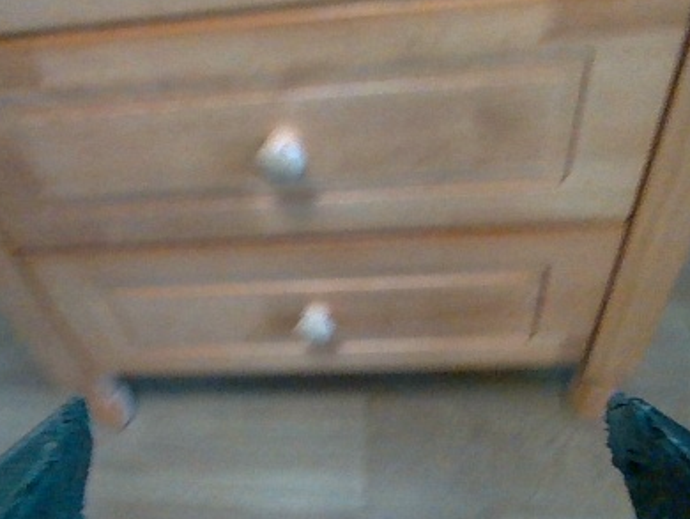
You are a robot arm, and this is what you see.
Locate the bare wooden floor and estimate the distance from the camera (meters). [337, 516], 0.567m
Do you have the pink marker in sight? no
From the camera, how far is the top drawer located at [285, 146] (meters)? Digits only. 0.350
